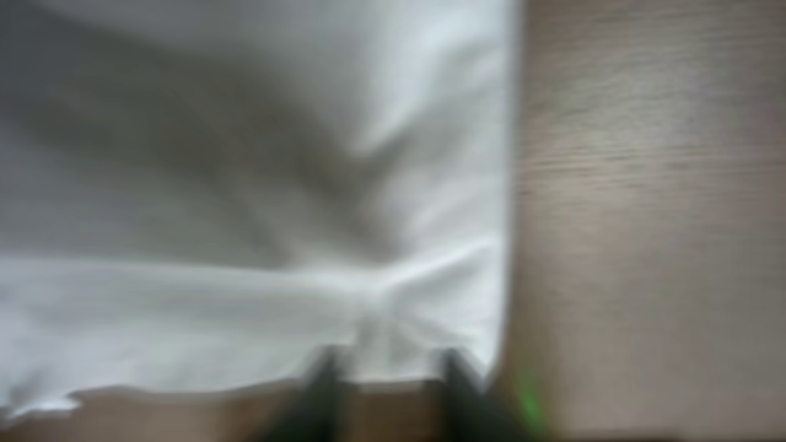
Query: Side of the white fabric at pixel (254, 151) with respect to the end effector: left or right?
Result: left
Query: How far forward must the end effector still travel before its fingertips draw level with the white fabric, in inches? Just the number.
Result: 1.1
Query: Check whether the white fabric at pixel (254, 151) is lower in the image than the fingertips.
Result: no
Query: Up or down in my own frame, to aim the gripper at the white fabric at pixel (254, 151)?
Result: up
